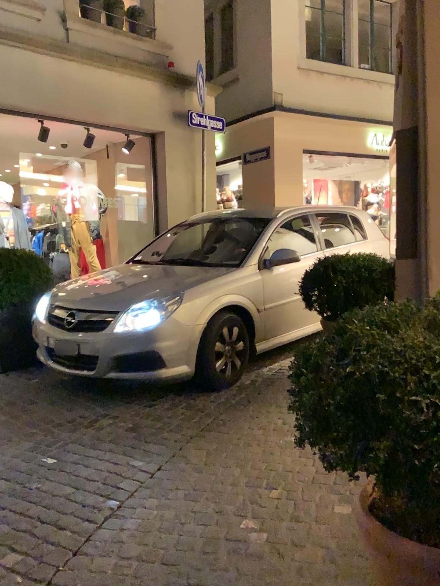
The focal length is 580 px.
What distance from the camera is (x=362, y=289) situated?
14.1ft

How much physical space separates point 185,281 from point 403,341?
3266 millimetres

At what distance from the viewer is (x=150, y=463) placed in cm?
316

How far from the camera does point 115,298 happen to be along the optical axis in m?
4.44

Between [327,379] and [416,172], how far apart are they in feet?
10.4

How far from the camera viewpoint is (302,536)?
2359mm

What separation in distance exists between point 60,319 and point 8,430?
3.53 ft

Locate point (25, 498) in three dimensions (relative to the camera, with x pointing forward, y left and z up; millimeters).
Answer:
(2791, 934, -989)

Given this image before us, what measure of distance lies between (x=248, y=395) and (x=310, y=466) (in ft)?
4.35

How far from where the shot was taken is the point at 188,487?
9.38 feet

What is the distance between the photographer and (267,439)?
3.45m

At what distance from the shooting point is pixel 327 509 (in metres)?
2.57

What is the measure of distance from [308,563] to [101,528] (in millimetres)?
899

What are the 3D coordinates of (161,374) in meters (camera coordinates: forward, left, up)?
(4.21, 0.43, -0.59)

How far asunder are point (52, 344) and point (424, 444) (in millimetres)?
3746

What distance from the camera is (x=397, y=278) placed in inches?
176

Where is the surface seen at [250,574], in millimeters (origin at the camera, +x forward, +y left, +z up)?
(2128, -114, -1037)

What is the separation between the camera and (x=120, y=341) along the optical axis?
4194 millimetres
